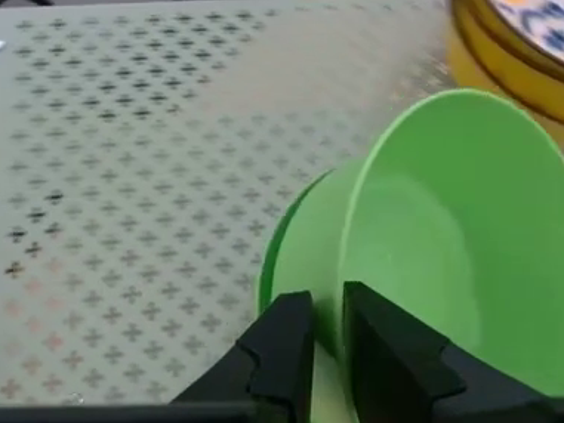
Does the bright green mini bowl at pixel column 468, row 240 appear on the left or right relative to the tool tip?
The bright green mini bowl at pixel column 468, row 240? right.
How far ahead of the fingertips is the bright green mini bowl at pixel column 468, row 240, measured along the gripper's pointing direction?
Around 2.4 in forward.
